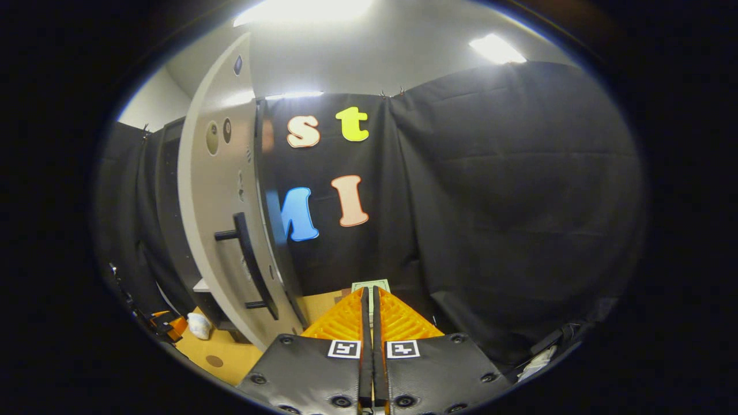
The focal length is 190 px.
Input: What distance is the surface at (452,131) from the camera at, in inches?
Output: 30.7 in.
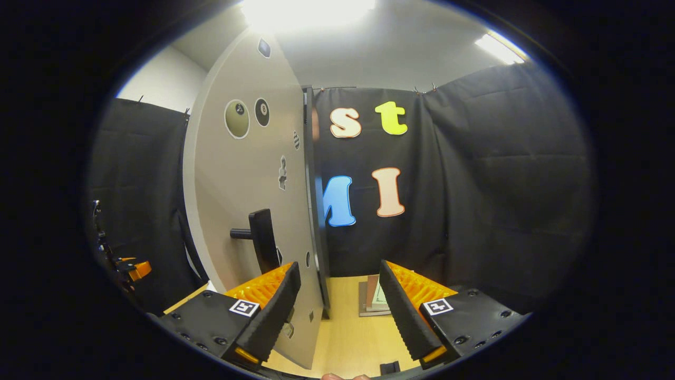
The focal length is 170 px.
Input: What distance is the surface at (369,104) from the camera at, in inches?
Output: 37.4 in.
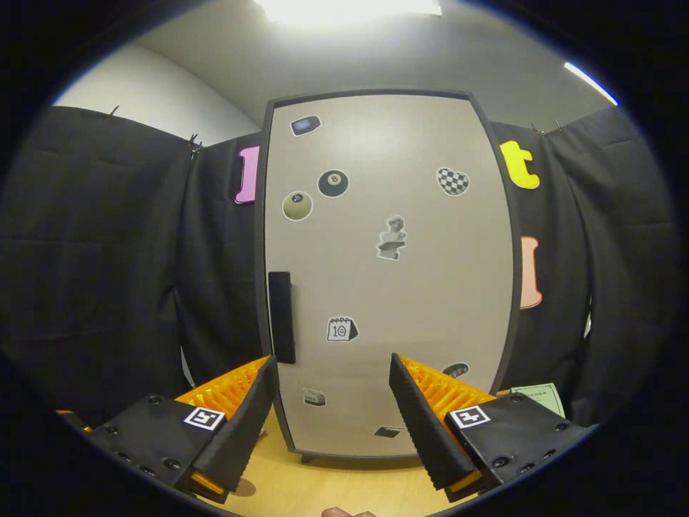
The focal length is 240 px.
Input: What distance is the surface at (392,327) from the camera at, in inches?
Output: 11.7 in.
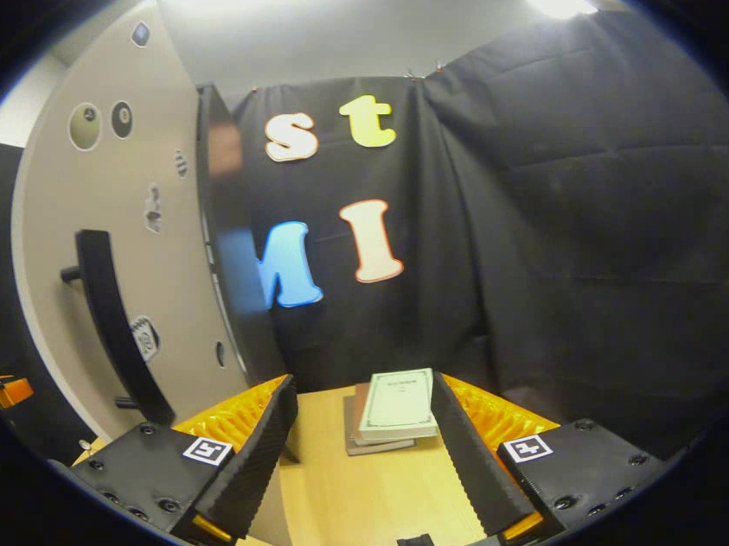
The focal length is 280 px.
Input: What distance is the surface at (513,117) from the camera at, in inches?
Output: 25.1 in.
